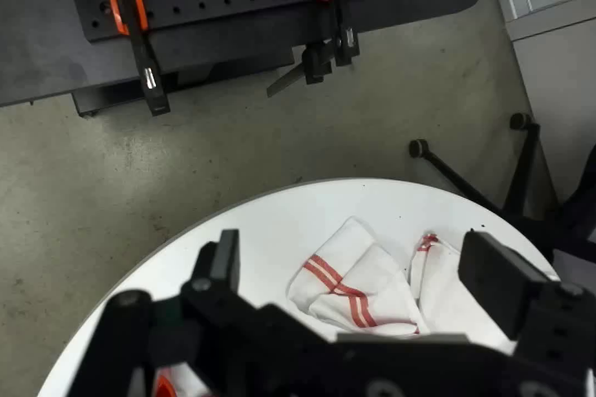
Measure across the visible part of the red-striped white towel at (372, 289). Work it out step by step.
Actual size ~ 10.8 cm
Endpoints: (337, 325), (397, 265)
Size in the image = sqrt((397 - 337)**2 + (325 - 265)**2) = 85 px
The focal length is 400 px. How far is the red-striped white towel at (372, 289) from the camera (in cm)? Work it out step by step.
Depth = focal length * actual size / size in the image = 400 * 10.8 / 85 = 50.8 cm
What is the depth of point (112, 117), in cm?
115.8
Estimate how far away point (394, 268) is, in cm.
51.7
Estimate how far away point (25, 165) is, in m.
1.124
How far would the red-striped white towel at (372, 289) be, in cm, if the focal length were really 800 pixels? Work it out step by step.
Depth = focal length * actual size / size in the image = 800 * 10.8 / 85 = 101.6 cm
